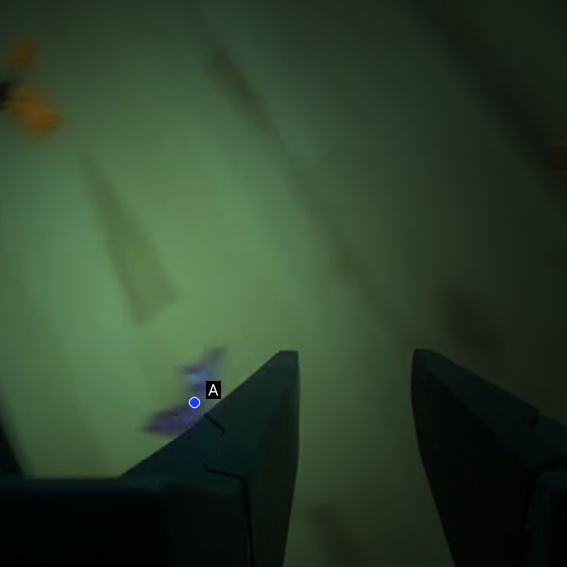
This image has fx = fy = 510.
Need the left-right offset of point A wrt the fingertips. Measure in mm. Left by 72 millimeters.
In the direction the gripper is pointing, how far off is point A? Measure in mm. 133 millimeters.
